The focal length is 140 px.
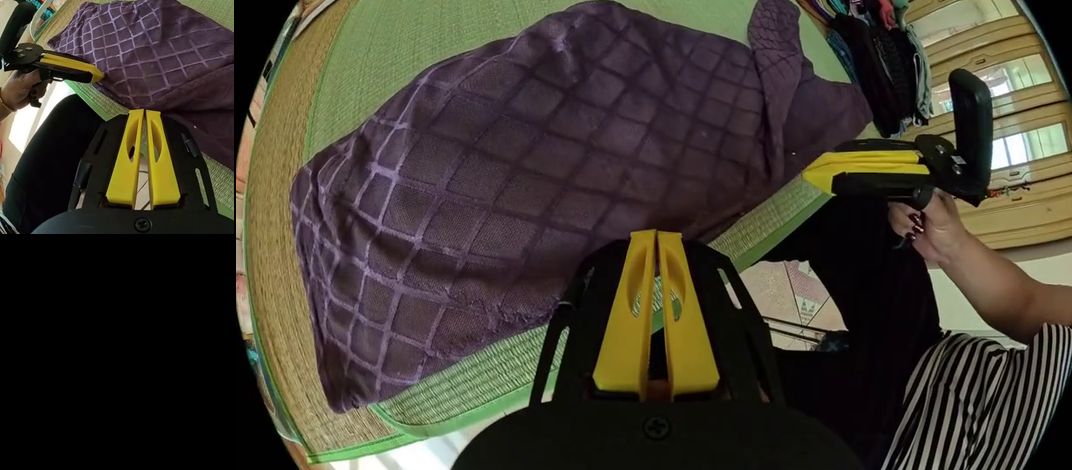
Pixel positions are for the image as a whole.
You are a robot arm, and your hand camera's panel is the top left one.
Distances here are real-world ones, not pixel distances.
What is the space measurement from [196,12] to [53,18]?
603mm

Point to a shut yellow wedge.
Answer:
[101,77]

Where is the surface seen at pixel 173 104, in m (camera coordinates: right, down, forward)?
(0.076, -0.017, 0.180)

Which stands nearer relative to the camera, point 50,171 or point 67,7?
point 50,171

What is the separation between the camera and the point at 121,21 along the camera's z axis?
0.25 meters

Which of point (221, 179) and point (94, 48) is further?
point (94, 48)

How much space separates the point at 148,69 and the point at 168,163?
0.583 ft

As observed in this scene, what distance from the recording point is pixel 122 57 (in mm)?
247

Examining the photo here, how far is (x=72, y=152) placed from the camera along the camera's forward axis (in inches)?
10.12

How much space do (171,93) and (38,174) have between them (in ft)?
0.85

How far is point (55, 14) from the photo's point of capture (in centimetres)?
51.0

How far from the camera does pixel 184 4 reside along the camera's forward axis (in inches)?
8.41

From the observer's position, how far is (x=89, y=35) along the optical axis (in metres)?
0.30

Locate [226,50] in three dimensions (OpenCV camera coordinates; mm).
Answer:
(144, -92, 142)

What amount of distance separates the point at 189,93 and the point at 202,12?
0.18 meters

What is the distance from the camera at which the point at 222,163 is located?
13.7 centimetres

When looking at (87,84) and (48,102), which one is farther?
(48,102)

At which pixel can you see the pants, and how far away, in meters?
(182,71), 0.182 meters

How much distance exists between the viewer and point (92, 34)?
0.974 feet
